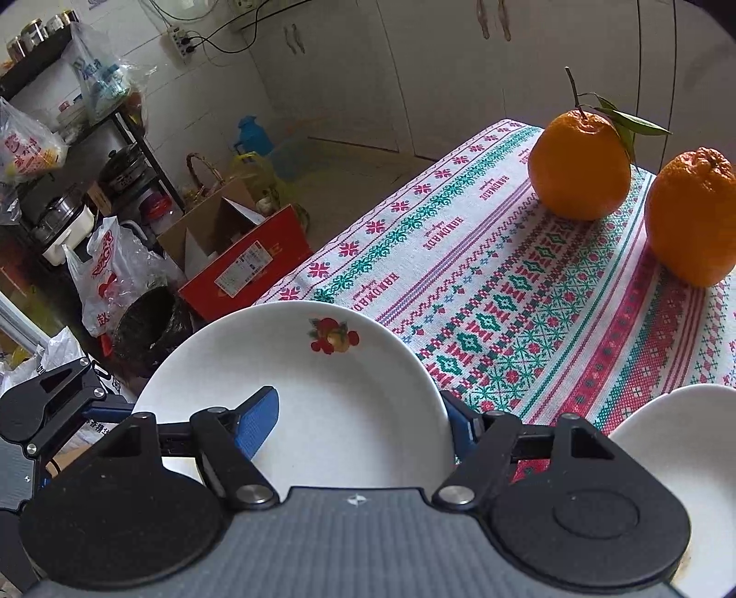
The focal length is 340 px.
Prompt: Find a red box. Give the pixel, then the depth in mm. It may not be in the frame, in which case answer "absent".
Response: (248,262), 711 mm

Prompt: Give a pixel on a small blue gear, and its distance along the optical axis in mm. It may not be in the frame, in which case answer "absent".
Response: absent

